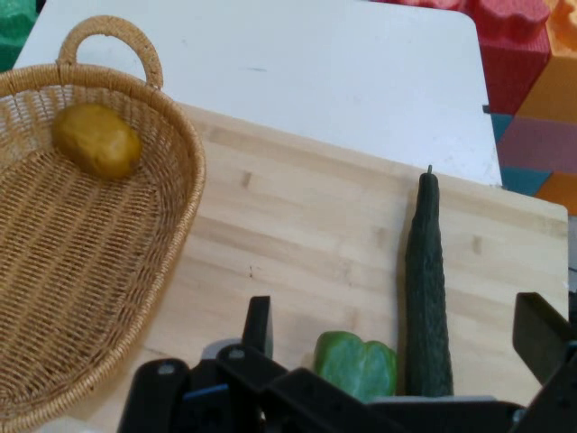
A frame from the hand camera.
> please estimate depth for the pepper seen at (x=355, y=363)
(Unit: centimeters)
41 centimeters
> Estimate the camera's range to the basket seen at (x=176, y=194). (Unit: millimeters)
546 millimeters
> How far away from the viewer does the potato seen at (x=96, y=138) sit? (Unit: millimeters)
520 millimeters
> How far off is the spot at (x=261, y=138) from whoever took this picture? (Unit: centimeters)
62 centimeters
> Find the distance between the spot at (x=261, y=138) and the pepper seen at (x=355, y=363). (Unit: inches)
12 inches
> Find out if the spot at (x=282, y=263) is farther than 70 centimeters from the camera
Nope
